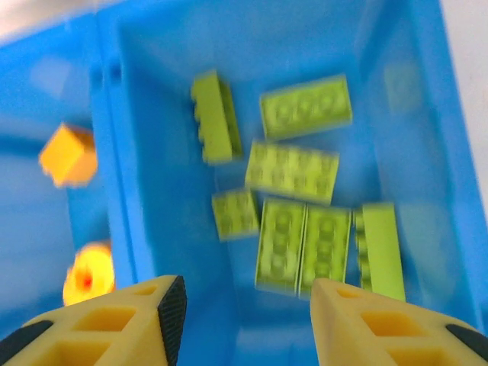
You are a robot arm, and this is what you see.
### If the square orange brick located at (69, 156) and the lime green brick located at (306, 108) traded places, would the lime green brick located at (306, 108) end up to the left or right of the square orange brick located at (69, 156)?
left

### Suppose a detector swapped the horizontal pixel positions of the lime green brick located at (306, 108) and the square orange brick located at (69, 156), with x growing rightward. Would the x-value it gives the square orange brick located at (69, 156) be too large or too small?
too large

